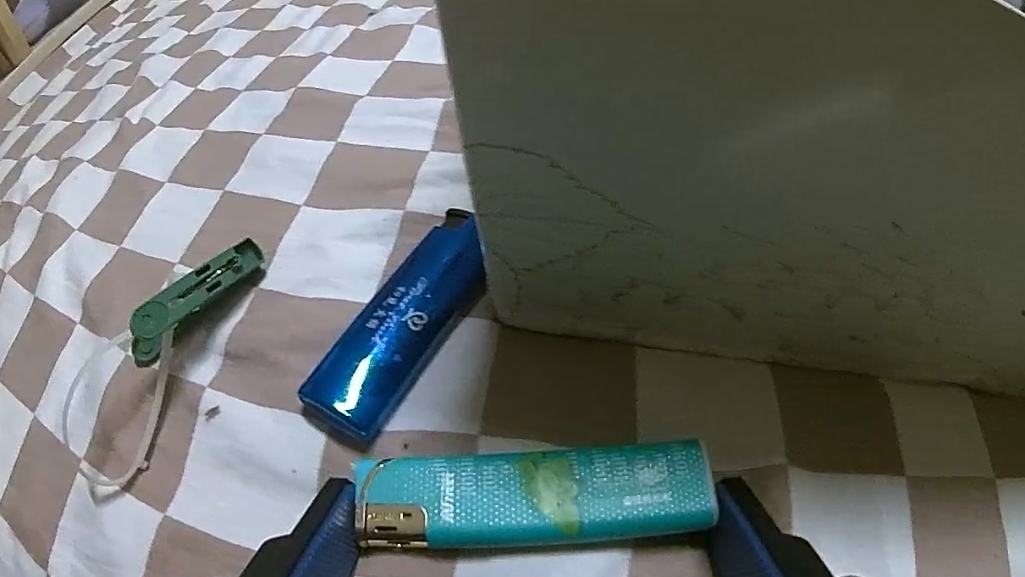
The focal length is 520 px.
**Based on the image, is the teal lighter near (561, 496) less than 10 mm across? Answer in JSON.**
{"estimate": false}

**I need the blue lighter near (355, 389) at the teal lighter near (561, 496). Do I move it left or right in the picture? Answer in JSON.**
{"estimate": "right"}

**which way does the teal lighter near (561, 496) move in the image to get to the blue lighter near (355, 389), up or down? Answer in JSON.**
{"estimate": "up"}

